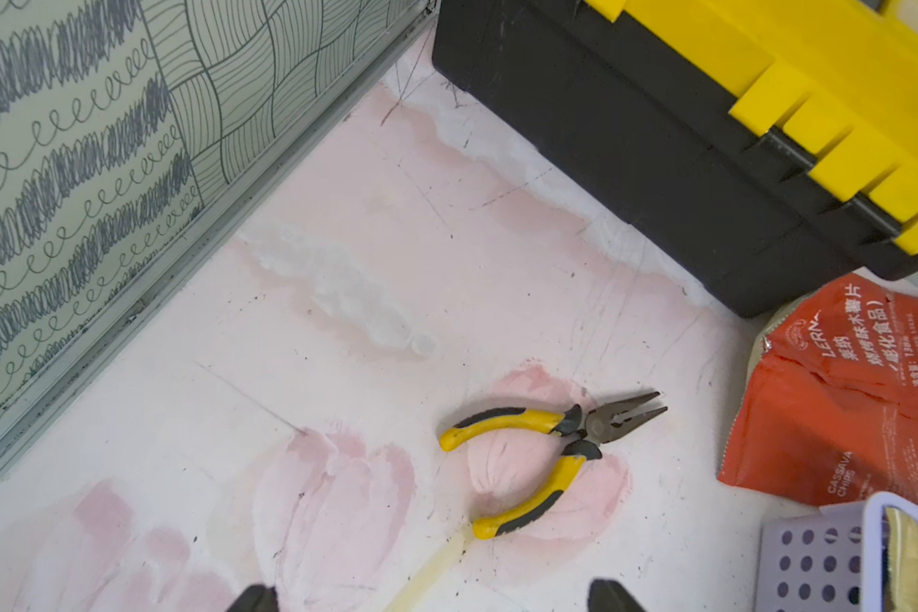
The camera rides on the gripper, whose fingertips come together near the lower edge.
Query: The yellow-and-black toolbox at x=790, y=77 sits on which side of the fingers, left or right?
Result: Right
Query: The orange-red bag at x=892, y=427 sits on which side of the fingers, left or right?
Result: Right
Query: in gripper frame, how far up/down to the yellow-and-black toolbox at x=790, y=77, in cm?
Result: Up: 9.2 cm
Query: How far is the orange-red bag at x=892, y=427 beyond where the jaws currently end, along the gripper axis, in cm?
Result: Roughly 21.3 cm
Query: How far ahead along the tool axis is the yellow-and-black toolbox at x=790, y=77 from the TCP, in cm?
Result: Roughly 20.7 cm
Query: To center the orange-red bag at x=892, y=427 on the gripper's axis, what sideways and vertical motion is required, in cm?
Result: Right: 33.0 cm / down: 11.7 cm
